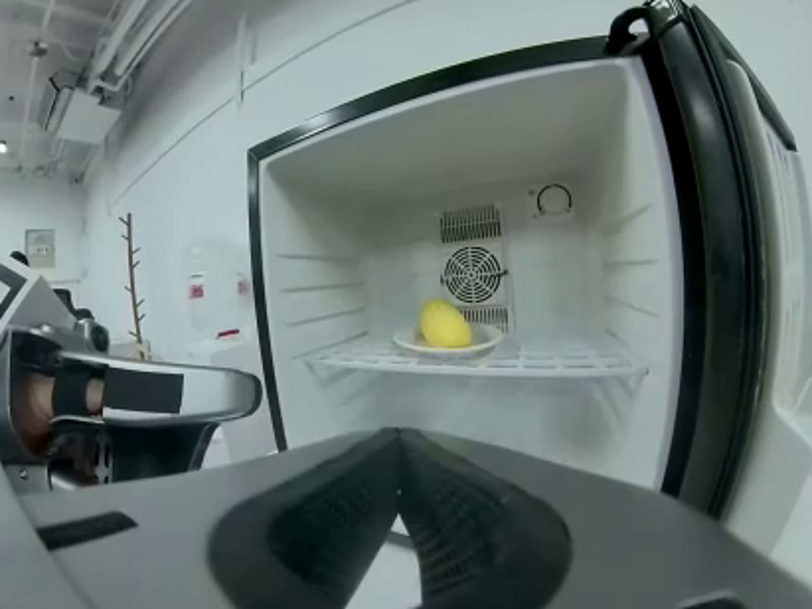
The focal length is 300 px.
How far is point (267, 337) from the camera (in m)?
0.315
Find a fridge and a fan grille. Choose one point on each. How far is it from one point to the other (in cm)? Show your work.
Fridge: pixel (601, 200), depth ≈ 29.9 cm
Fan grille: pixel (475, 273), depth ≈ 41.1 cm
Gap in the image plane ≈ 15.0 cm
Depth gap = 41.1 − 29.9 = 11.2 cm
Distance = √(gap in the image plane² + depth gap²) = √(15.0² + 11.2²) = 18.7 cm
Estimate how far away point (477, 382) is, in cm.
42.5
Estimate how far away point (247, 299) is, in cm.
131.0
